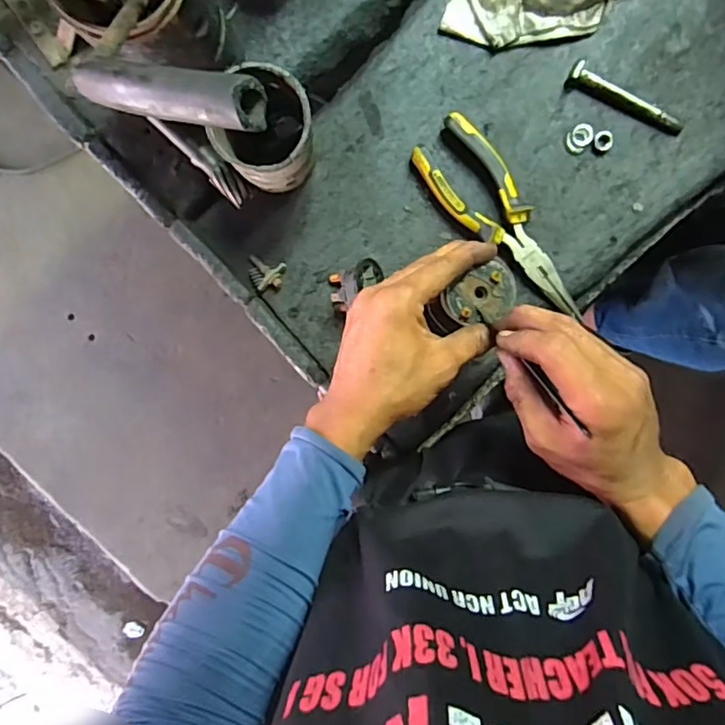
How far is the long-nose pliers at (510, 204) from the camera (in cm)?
47.1
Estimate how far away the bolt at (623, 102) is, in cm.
45.6
